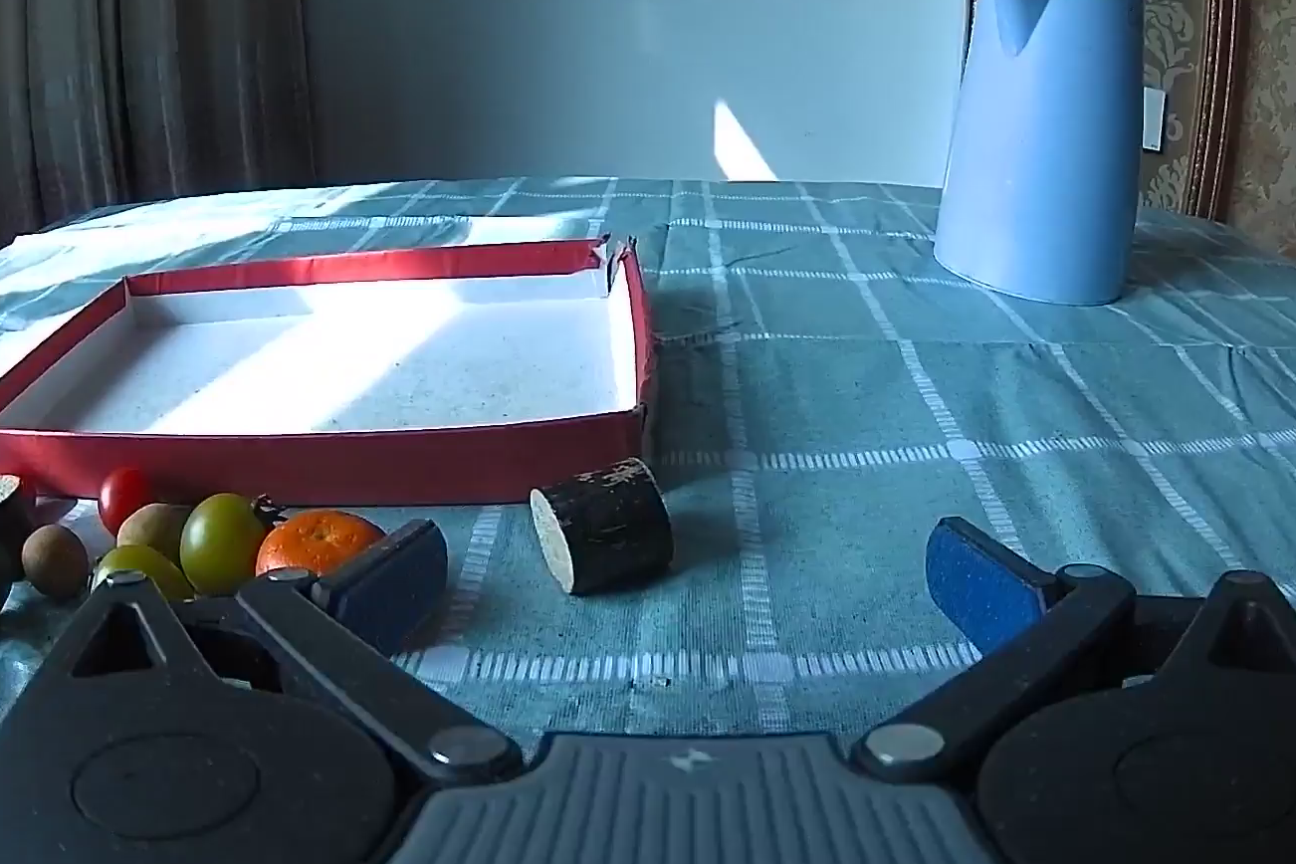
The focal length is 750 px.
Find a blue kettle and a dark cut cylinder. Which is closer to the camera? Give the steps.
Blue kettle: at (1046, 140), depth ≈ 42.3 cm
Dark cut cylinder: at (604, 531), depth ≈ 20.6 cm
Compare the depths: 20.6 < 42.3
Closer: dark cut cylinder
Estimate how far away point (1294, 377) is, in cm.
34.9
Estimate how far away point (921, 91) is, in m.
1.03
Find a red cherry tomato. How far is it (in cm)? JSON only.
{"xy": [123, 491], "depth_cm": 20.7}
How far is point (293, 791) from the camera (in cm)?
4.5
